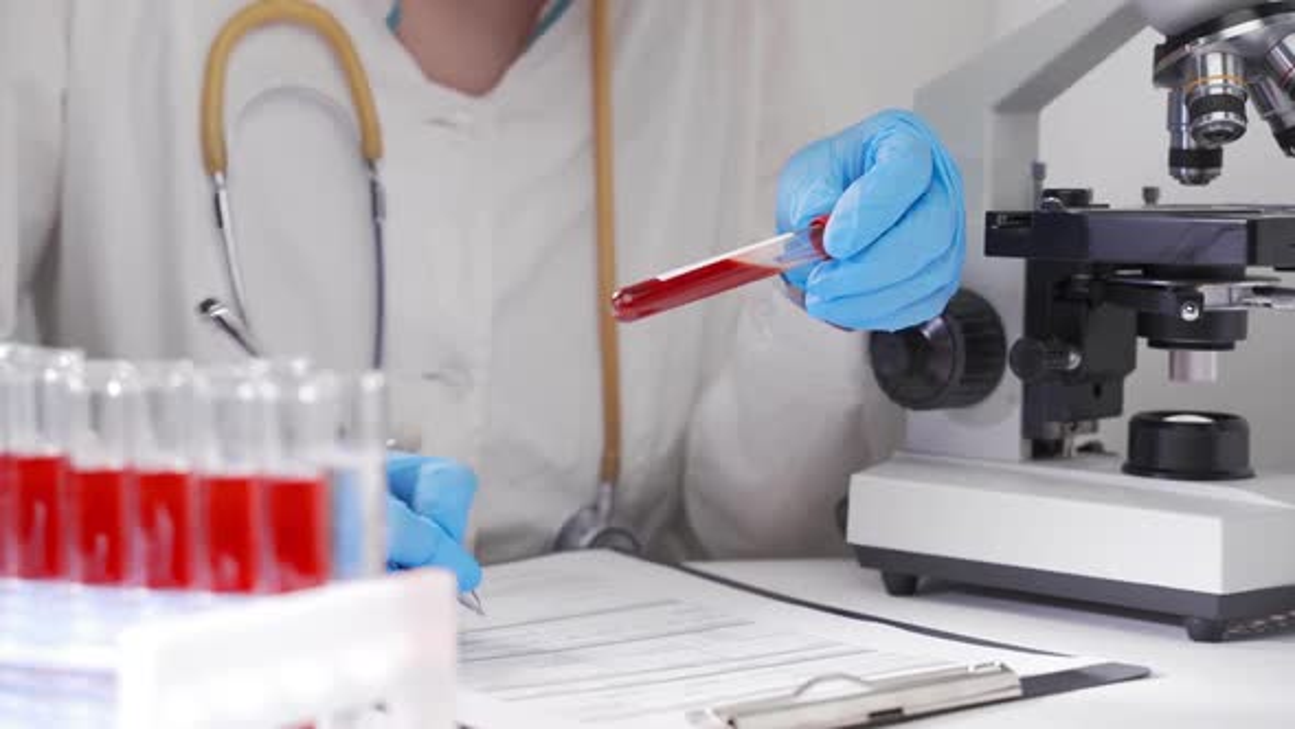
### Which is more close to camera, the glass test tube seen at 233,477 or the stethoscope chest piece? Tell me briefly.
The glass test tube is nearer.

### How wide should I open the fingers to get around the blue nitrile glove seen at 876,222 in inches? Tell me briefly.
3.5 inches or so.

### Give me a length estimate for the microscope focus knob seen at 942,356. Give it in inches. Tell me briefly.
close to 2.3 inches

### How far are the blue nitrile glove seen at 876,222 and the red blood sample seen at 685,288 from each other in inches? Tell me briefly.
roughly 4.1 inches

### what length is the red blood sample seen at 685,288
Give it in inches. Tell me briefly.
Looks like 2.7 inches.

